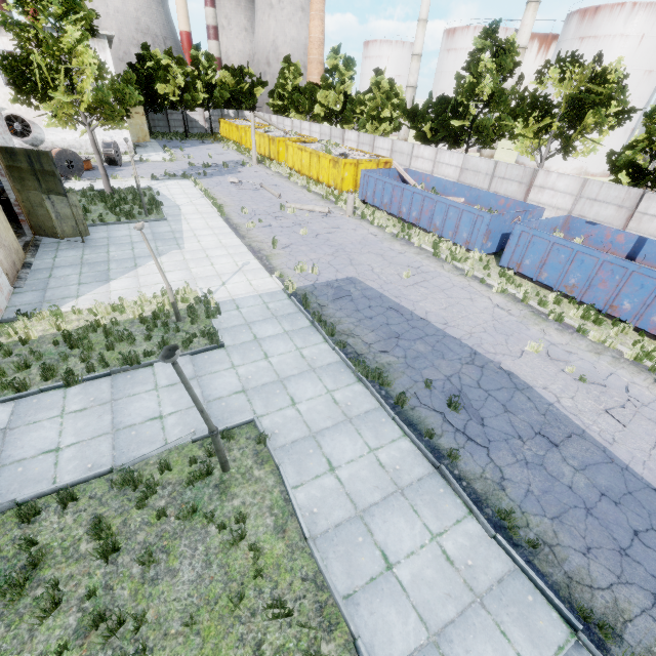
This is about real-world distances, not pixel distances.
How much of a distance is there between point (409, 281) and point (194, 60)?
5530cm

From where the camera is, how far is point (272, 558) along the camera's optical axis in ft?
18.3

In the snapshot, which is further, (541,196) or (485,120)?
(485,120)

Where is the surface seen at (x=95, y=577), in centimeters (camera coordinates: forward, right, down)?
(519, -367, 395)

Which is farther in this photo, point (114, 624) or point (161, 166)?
point (161, 166)

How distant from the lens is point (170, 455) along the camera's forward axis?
22.9 feet

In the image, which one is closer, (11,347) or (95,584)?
(95,584)

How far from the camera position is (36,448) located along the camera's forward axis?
6922 mm

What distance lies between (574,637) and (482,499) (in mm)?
2151

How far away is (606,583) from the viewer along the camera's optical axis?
5578 mm

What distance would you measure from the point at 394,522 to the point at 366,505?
57cm

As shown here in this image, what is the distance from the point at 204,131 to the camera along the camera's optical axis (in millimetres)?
56781

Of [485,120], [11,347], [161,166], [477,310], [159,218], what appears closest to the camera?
[11,347]

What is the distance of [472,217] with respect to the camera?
17.2 m

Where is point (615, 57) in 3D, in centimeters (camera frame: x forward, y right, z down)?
(3838, 3364, -3160)

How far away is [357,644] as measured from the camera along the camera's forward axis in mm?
4664

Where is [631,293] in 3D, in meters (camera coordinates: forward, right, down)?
(12.09, 11.20, -1.27)

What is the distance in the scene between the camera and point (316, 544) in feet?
19.0

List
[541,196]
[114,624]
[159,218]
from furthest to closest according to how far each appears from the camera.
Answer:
1. [541,196]
2. [159,218]
3. [114,624]

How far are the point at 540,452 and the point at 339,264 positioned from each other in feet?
35.5

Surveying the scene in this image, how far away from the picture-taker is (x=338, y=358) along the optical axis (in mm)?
9977

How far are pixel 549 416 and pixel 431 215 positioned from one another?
14156mm

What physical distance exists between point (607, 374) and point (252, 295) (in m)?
12.1
